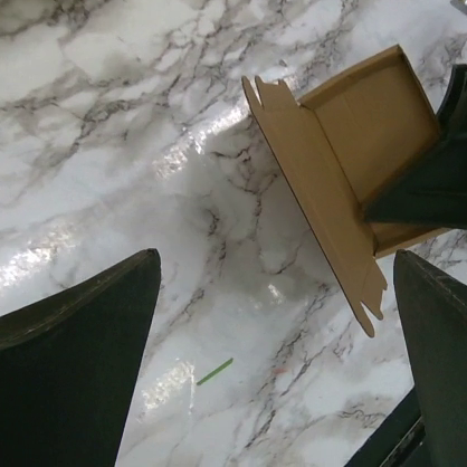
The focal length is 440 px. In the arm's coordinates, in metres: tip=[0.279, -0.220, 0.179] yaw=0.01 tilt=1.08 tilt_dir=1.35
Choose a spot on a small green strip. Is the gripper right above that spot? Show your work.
Small green strip: pixel (229, 361)
Where the gripper would land: (190, 267)
Error right in the image ≈ 0.028 m
Error up in the image ≈ -0.063 m
Image right, in the arm's axes = (cos(yaw), sin(yaw)) = (cos(0.01), sin(0.01)) = (1.000, 0.010)
Image up, in the arm's axes = (-sin(yaw), cos(yaw)) = (-0.010, 1.000)
Move = error right * image right + error up * image up = 0.028 * (1.000, 0.010) + (-0.063) * (-0.010, 1.000) = (0.029, -0.063) m
New position = tip + move = (0.279, -0.220) + (0.029, -0.063) = (0.308, -0.283) m
Distance to move = sqrt(0.029^2 + (-0.063)^2) = 0.069 m
Lined up (within 0.02 m)? 0.069 >= 0.02, so no
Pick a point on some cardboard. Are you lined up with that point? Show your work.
Cardboard: pixel (341, 142)
Where the gripper would land: (190, 267)
Error right in the image ≈ 0.101 m
Error up in the image ≈ 0.091 m
Image right, in the arm's axes = (cos(yaw), sin(yaw)) = (cos(0.01), sin(0.01)) = (1.000, 0.010)
Image up, in the arm's axes = (-sin(yaw), cos(yaw)) = (-0.010, 1.000)
Move = error right * image right + error up * image up = 0.101 * (1.000, 0.010) + 0.091 * (-0.010, 1.000) = (0.100, 0.092) m
New position = tip + move = (0.279, -0.220) + (0.100, 0.092) = (0.379, -0.128) m
Distance to move = sqrt(0.100^2 + 0.092^2) = 0.136 m
Lined up (within 0.02 m)? 0.136 >= 0.02, so no
